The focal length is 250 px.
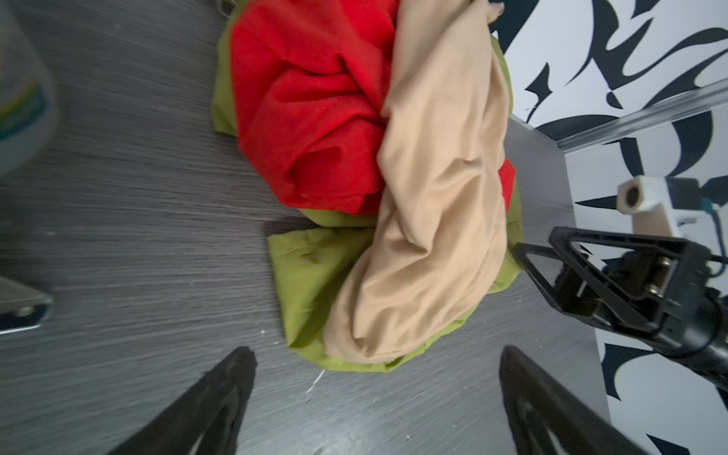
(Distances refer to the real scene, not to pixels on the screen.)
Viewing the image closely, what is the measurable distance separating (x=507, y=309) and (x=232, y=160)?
1.331 ft

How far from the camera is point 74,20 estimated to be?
5.85 inches

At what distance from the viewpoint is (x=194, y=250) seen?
16.4cm

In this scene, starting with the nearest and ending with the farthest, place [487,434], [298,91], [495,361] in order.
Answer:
[298,91] < [487,434] < [495,361]

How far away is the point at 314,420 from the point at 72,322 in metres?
0.156

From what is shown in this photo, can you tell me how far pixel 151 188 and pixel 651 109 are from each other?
2.904 ft

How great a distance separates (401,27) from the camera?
166mm

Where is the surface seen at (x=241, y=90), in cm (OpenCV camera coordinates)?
(-7.4, -6.9, 14.5)

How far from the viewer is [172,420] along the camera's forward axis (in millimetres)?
62

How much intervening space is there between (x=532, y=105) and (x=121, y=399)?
69.5 cm

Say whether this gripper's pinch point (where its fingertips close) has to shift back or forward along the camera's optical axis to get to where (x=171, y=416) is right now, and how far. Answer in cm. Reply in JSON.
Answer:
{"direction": "back", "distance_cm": 3.1}

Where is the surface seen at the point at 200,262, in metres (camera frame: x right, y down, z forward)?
(-0.111, 0.026, 0.165)

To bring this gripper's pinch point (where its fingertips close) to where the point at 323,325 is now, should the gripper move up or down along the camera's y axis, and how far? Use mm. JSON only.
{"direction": "down", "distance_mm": 21}

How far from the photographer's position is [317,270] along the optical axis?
181mm

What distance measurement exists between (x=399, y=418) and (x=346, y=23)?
0.970 ft

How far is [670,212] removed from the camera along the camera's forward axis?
21.6 cm

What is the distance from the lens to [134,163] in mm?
154

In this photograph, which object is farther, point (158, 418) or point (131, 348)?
point (131, 348)

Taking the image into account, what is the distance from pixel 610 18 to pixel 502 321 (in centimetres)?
43.1

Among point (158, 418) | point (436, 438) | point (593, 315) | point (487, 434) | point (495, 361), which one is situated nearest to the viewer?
point (158, 418)

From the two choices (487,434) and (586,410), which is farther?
(487,434)

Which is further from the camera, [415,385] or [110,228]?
[415,385]

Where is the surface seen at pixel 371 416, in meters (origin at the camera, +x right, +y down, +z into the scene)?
(0.001, 0.160, 0.221)

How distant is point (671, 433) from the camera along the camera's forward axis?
526mm

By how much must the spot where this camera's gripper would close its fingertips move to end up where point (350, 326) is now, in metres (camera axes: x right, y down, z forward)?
(-0.013, 0.015, 0.073)

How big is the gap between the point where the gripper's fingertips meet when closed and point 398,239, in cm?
7.9

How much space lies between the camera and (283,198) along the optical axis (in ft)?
0.482
